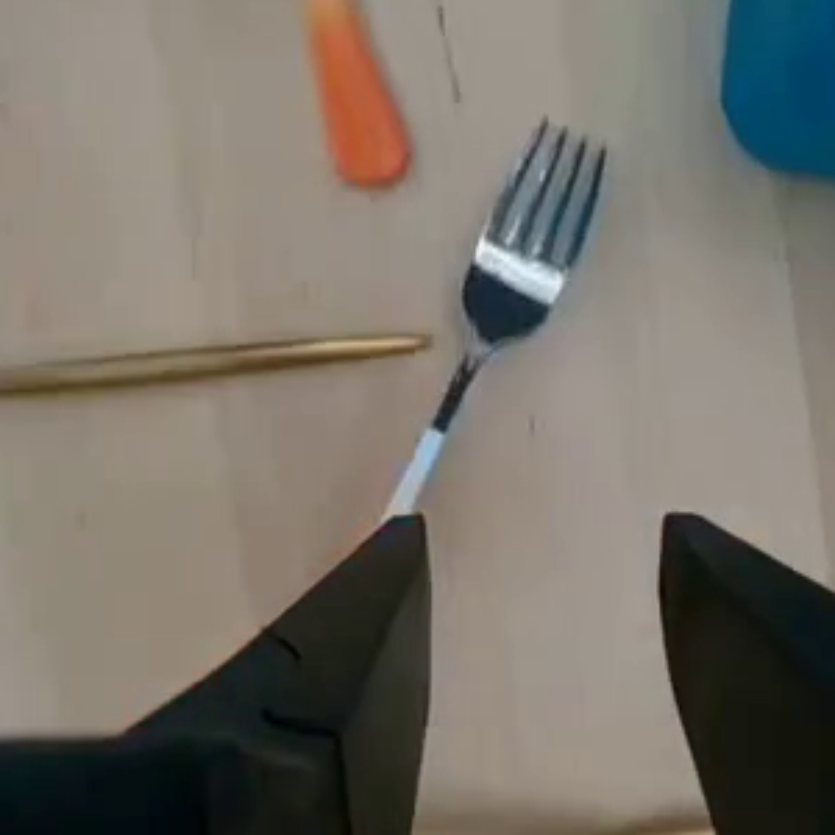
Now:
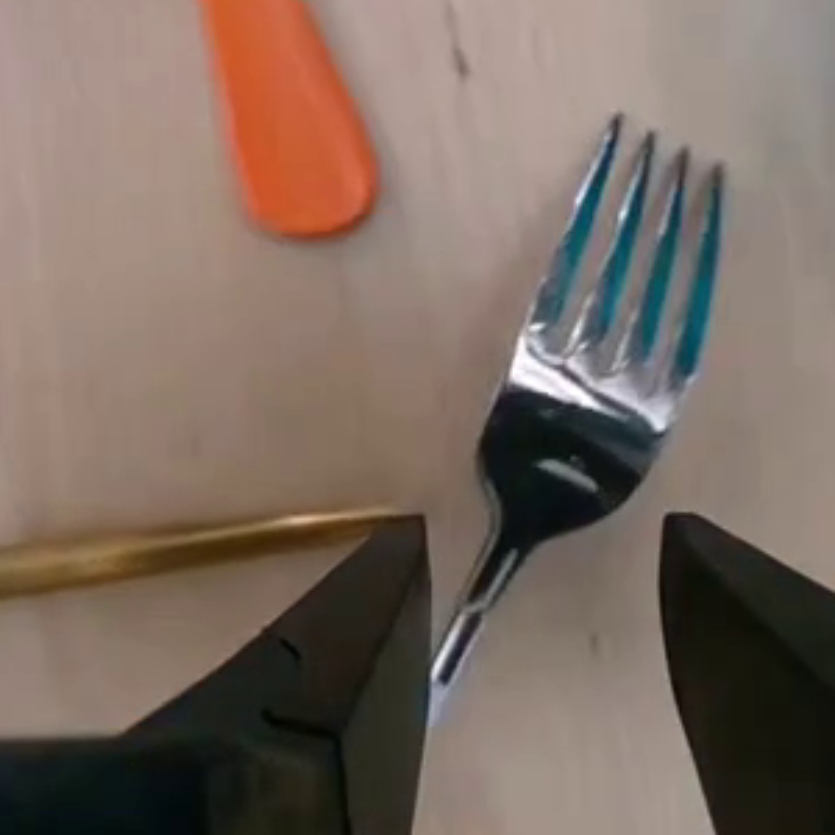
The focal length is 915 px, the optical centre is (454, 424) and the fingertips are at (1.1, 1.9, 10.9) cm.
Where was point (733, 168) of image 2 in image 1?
[613, 151]
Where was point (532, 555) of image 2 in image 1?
[488, 367]
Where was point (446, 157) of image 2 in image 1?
[446, 144]
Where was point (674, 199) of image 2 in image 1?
[575, 165]
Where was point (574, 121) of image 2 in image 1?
[521, 126]
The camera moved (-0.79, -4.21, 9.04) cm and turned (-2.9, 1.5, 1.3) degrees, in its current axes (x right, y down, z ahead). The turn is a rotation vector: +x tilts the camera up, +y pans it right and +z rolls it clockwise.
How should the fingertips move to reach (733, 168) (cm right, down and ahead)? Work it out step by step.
Match in image 1: (613, 151)
Lens distortion: small
Corrected for the turn = (613, 151) rotated by (2.9, -1.5, -1.3) degrees = (584, 98)
Shift in x = 584 − 733 = -149 px
Pixels from centre = 584 − 454 = 130 px
Depth = (focal length × move right − pixels from centre × move ahead) / shift = (915 × (-0.79) − 130 × 9.04) / (-149) = (-722.85 − 1175.2) / (-149) = -1898.05 / (-149) = 12.7 cm
Right of the camera = (x − centre x) × depth / focal length = (733 − 454) × 12.7 / 915 = 3.9 cm
Down from the camera = (y − centre y) × depth / focal length = (168 − 424) × 12.7 / 915 = -3.6 cm
From the fingertips = (right, down, depth) − fingertips = (3.9, -3.6, 12.7) − (1.1, 1.9, 10.9) = (2.8, -5.5, 1.8) cm
Between the fingers? no
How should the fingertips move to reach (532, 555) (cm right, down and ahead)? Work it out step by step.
Match in image 1: (488, 367)
Lens distortion: small
Corrected for the turn = (488, 367) rotated by (2.9, -1.5, -1.3) degrees = (462, 320)
Shift in y = 320 − 555 = -235 px
Pixels from centre = 320 − 424 = -104 px
Depth = (focal length × move down − pixels from centre × move ahead) / shift = (915 × (-4.21) − (-104) × 9.04) / (-235) = (-3852.15 − (-940.16)) / (-235) = -2911.99 / (-235) = 12.4 cm
Right of the camera = (x − centre x) × depth / focal length = (532 − 454) × 12.4 / 915 = 1.1 cm
Down from the camera = (y − centre y) × depth / focal length = (555 − 424) × 12.4 / 915 = 1.8 cm
From the fingertips = (right, down, depth) − fingertips = (1.1, 1.8, 12.4) − (1.1, 1.9, 10.9) = (0.0, -0.1, 1.5) cm
Between the fingers? maybe
